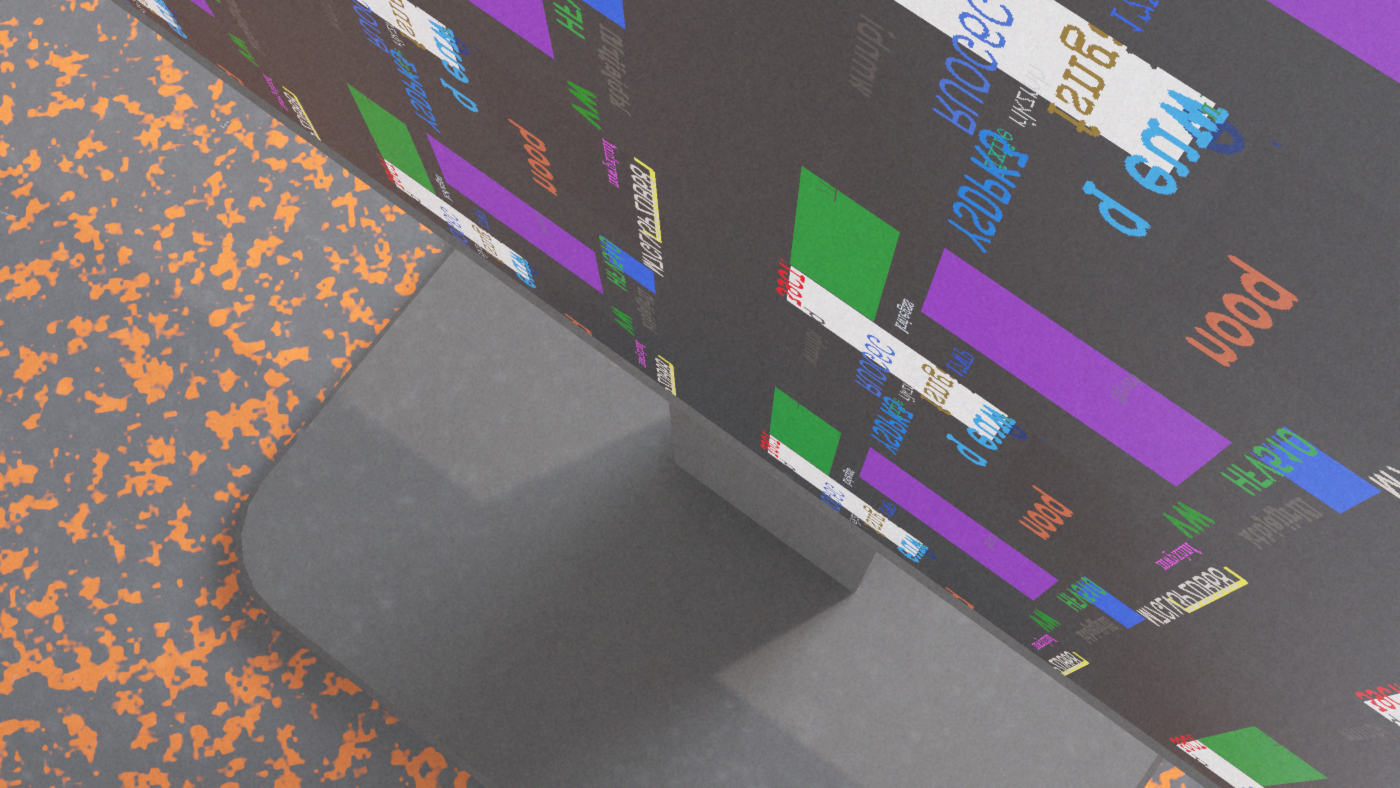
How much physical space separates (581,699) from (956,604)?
135 mm

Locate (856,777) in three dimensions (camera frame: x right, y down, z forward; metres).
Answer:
(0.037, 0.092, 0.399)

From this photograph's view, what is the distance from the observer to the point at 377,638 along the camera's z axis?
40.9cm

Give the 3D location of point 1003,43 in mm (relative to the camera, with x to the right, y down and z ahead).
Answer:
(22, -26, 123)

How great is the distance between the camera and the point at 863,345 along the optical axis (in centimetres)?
20.6

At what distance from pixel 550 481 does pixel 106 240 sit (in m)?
0.140

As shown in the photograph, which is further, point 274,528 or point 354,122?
point 274,528

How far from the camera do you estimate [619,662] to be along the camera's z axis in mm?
407

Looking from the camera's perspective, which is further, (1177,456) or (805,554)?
(805,554)

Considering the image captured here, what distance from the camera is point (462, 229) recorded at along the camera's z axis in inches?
11.79

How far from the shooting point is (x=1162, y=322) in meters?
0.146

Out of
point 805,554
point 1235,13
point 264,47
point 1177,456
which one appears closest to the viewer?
point 1235,13

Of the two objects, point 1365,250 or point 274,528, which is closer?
point 1365,250

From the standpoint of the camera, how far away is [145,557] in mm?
425

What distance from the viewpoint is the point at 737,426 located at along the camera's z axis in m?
0.289

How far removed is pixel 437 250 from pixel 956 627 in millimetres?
168

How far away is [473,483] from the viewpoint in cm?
41.9

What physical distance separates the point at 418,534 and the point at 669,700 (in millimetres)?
75

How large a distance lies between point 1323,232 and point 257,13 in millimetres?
191

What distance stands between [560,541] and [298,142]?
13.5 cm

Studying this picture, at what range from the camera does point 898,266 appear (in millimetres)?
175

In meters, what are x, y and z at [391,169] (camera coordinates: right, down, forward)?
(-0.055, -0.040, 0.296)

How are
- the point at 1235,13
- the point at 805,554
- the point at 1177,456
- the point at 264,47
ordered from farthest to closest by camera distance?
the point at 805,554 > the point at 264,47 > the point at 1177,456 > the point at 1235,13
